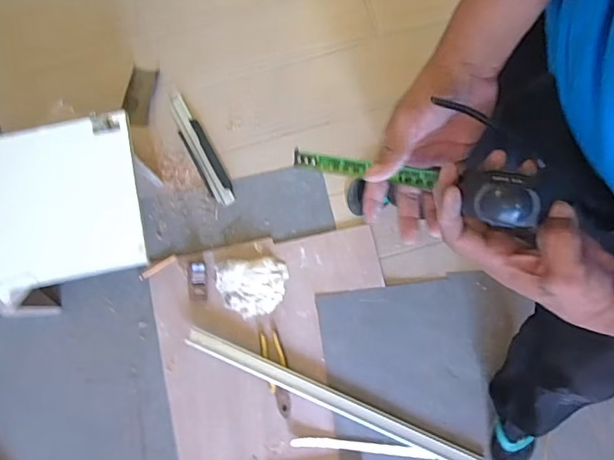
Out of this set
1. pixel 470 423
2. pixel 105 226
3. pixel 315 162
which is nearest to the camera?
pixel 315 162

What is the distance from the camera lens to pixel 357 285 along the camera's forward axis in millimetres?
1224

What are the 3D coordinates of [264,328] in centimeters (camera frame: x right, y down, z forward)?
(-10.8, 24.9, 119.0)

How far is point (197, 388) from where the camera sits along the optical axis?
3.811 ft

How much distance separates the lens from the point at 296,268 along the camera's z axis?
122.0cm

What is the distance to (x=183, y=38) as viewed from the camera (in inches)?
52.88

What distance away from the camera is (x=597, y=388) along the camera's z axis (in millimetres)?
697

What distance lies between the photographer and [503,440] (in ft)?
3.723

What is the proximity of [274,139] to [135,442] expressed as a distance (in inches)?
33.61

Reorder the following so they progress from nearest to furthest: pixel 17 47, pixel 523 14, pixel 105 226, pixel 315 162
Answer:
1. pixel 523 14
2. pixel 315 162
3. pixel 105 226
4. pixel 17 47

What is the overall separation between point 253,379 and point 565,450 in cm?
77.9

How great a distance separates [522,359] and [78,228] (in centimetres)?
101.2

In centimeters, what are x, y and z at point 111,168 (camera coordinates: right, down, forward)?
(-42.8, -13.5, 101.1)

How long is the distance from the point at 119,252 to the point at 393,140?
2.503ft

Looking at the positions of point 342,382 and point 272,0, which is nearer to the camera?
point 342,382

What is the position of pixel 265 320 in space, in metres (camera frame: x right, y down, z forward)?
(-0.106, 0.229, 1.193)

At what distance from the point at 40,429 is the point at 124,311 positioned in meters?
0.341

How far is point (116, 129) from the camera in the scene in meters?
1.013

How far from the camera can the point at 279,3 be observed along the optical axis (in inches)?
54.00

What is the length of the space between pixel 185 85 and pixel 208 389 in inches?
32.32

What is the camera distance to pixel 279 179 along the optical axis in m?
1.271

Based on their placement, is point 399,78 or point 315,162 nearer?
point 315,162

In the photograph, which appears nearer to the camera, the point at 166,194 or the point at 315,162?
the point at 315,162
